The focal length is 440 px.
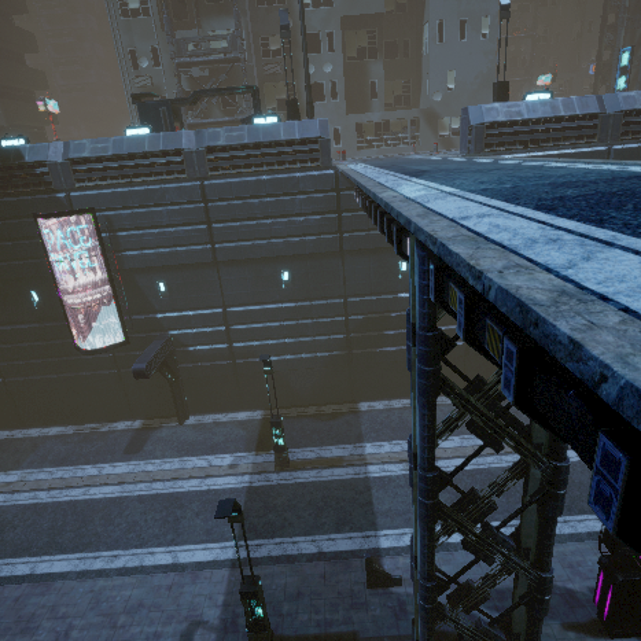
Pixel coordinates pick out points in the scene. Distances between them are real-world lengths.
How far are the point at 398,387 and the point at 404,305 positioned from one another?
4.74 m

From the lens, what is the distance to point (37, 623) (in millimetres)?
13571

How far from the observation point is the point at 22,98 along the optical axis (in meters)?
39.6

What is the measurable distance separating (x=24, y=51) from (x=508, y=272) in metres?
52.1

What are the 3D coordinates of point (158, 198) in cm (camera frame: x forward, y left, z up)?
(1973, 722, 545)

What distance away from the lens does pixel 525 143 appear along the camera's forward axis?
1954 centimetres

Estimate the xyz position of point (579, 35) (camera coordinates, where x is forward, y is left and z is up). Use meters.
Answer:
(51.99, -30.96, 34.02)

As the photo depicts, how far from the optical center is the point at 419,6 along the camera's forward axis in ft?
105

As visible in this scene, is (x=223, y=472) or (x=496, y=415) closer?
(x=496, y=415)

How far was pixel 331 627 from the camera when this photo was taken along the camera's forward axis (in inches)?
496

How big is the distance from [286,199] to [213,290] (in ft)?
18.6

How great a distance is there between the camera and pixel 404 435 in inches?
811

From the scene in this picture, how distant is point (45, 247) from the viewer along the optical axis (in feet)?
65.8

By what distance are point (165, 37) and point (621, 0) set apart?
130 ft

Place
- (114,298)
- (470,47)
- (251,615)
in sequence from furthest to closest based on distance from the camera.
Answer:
1. (470,47)
2. (114,298)
3. (251,615)

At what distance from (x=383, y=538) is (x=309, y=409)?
9.06 m

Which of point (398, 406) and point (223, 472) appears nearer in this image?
point (223, 472)

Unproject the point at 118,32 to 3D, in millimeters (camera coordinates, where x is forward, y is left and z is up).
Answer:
(29331, 13345, 19080)

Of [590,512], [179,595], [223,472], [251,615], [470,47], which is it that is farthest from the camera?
[470,47]

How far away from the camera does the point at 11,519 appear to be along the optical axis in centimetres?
1784

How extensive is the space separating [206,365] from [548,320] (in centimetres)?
2231

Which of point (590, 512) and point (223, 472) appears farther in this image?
point (223, 472)

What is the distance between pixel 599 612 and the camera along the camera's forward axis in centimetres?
1210
